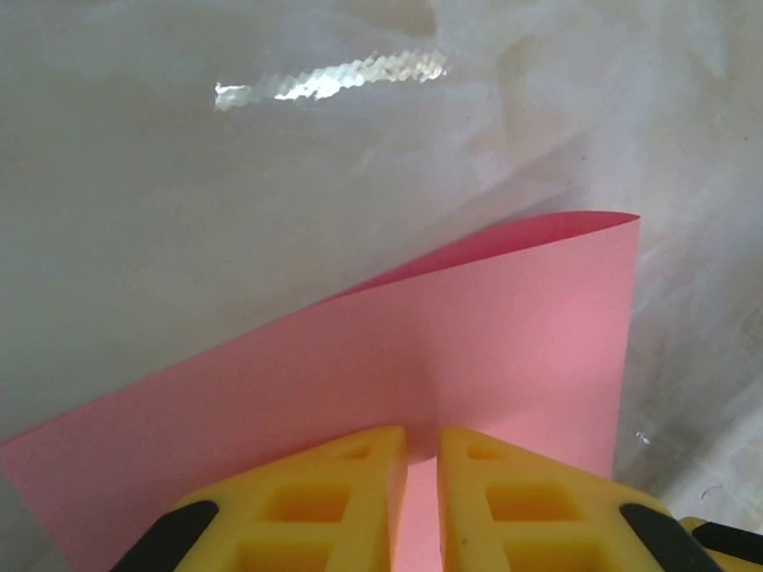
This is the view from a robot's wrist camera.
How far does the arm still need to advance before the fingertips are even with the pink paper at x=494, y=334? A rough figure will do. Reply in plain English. For the fingertips to be even with the pink paper at x=494, y=334, the arm must advance 1cm.
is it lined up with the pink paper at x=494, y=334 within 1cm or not no
